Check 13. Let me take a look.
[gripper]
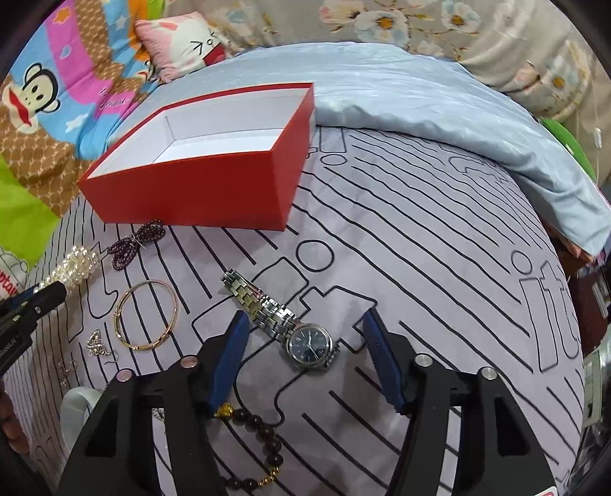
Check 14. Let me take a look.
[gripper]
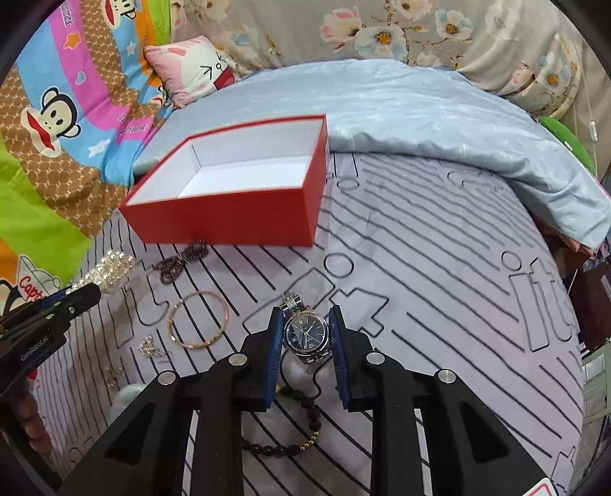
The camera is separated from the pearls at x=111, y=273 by 0.159 meters.
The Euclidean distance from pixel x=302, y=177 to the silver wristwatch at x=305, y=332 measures 0.223 meters.
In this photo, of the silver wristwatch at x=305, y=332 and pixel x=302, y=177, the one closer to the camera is the silver wristwatch at x=305, y=332.
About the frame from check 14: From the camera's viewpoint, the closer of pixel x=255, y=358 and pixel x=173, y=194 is pixel x=255, y=358.
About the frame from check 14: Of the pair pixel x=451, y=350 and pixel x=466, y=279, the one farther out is pixel x=466, y=279.
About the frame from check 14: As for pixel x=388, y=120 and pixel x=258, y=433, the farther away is pixel x=388, y=120.
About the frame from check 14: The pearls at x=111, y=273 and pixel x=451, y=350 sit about 0.285 meters from each other.
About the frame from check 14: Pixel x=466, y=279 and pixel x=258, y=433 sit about 0.200 meters from each other.
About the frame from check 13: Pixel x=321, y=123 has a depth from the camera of 0.268 meters.
